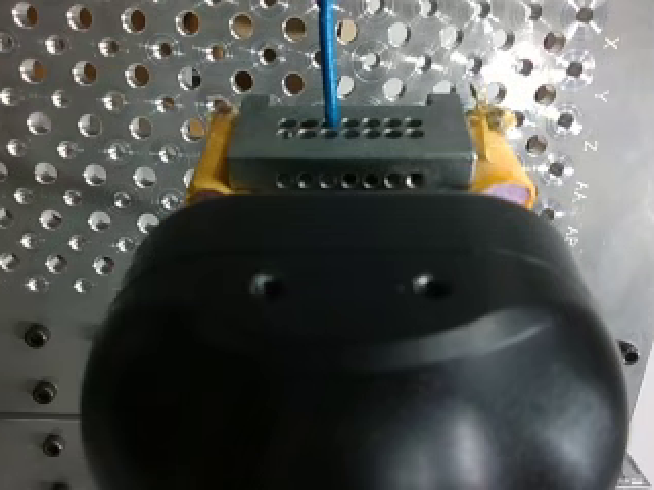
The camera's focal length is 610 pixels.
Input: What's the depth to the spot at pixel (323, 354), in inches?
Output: Roughly 2.7 in from the viewpoint.
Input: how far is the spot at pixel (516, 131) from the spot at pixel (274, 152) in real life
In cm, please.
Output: 16.4 cm
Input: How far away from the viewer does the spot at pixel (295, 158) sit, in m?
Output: Looks like 0.115 m.
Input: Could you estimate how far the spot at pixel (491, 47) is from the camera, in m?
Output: 0.240 m.
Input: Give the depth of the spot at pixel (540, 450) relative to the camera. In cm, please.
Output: It's about 7.2 cm away.
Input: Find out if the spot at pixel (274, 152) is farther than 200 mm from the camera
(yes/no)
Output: No.
